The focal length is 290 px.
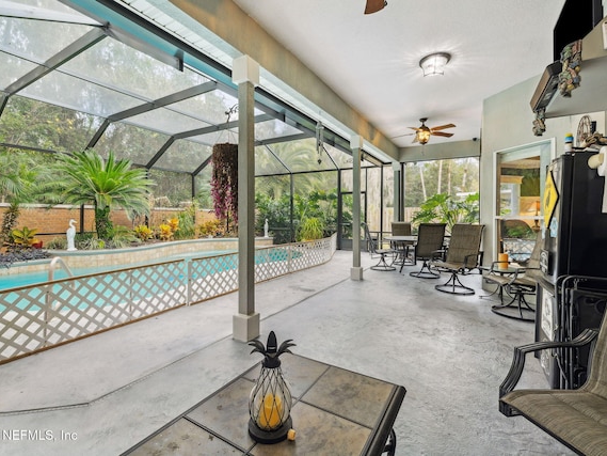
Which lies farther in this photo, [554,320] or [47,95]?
[47,95]

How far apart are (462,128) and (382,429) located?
7253mm

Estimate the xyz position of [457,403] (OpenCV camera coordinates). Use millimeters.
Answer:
(1041, 1187, 1966)

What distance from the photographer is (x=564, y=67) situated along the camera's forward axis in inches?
73.8

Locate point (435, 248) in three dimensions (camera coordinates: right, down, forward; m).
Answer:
(2.76, 0.42, 6.05)

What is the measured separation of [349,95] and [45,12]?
162 inches

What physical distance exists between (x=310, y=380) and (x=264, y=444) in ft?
1.43

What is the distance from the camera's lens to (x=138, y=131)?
28.0ft

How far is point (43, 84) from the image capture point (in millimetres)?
5815

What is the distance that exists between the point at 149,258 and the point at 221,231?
2.92 meters

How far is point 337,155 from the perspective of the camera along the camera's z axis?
376 inches

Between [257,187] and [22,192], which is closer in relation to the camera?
[22,192]

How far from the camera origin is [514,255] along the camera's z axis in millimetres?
4702

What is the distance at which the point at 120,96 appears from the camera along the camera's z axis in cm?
632

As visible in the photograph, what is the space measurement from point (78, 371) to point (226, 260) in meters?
2.56

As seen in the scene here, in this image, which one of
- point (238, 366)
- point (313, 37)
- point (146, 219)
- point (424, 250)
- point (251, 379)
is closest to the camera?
point (251, 379)

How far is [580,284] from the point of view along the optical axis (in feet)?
6.48

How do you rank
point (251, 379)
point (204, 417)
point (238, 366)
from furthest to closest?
point (238, 366) > point (251, 379) > point (204, 417)

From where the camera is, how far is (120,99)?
6.49 m

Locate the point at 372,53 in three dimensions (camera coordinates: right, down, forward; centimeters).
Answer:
(83, -208, 346)

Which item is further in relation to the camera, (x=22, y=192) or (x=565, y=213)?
(x=22, y=192)

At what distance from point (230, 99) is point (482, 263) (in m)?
6.07

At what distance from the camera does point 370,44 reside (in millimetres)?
3250
